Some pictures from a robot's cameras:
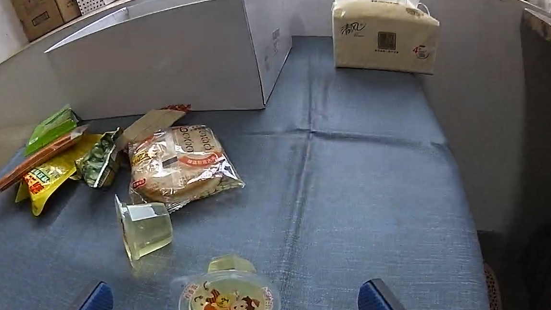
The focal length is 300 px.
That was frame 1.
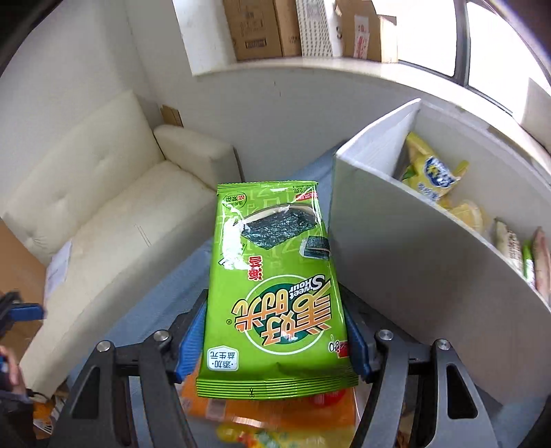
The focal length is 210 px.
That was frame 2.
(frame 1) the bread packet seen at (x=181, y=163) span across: 3.1 inches
